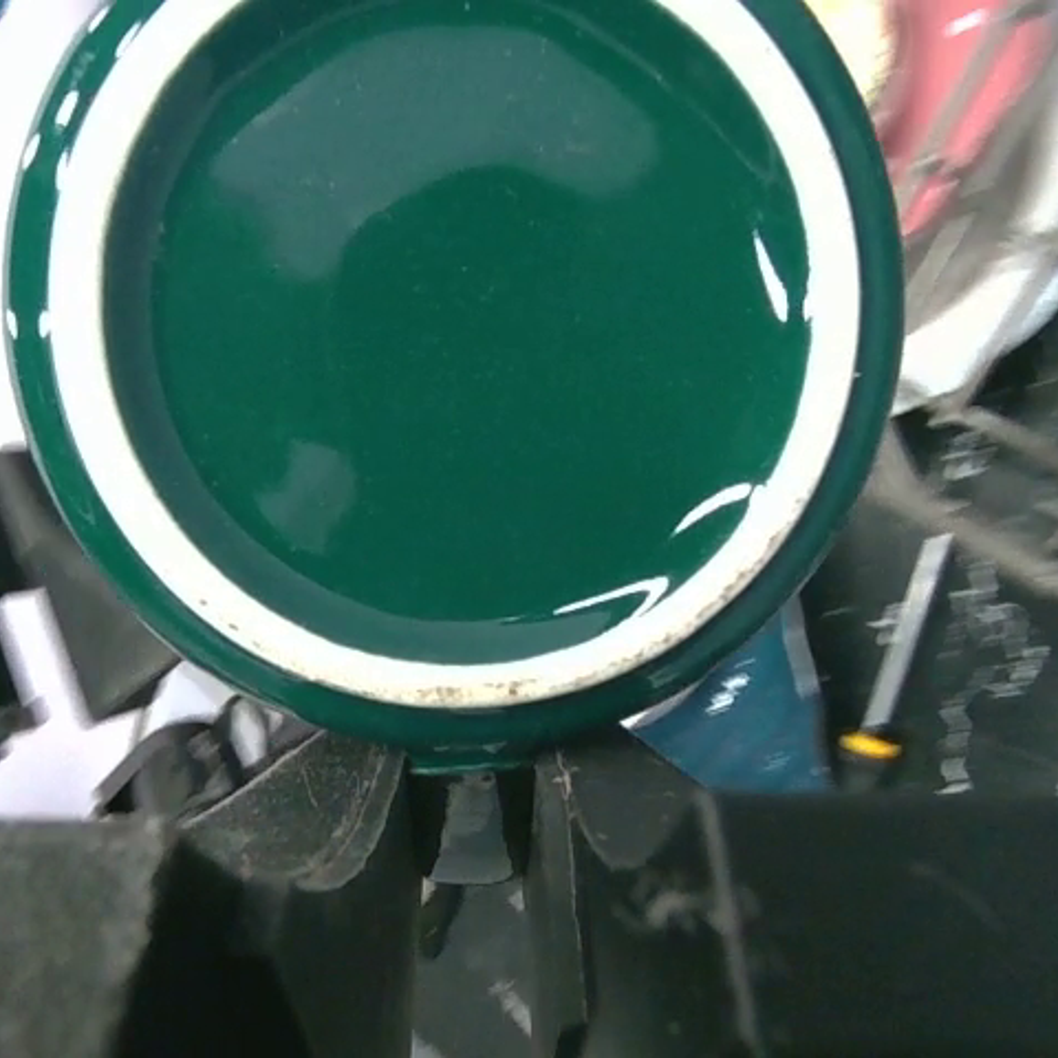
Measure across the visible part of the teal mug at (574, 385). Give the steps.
True span ≈ 8.9 cm
Opposite edges: (16, 385), (893, 385)
Span in the image = 893 - 16 = 877 px
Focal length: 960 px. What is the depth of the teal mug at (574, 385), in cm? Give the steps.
Depth = focal length × true span / span in the image = 960 × 8.9 / 877 = 9.7 cm
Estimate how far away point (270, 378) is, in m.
0.101
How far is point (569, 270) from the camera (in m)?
0.101
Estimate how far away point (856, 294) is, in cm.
9.8
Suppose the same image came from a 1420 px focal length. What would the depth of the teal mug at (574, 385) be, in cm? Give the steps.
Depth = focal length × true span / span in the image = 1420 × 8.9 / 877 = 14.4 cm
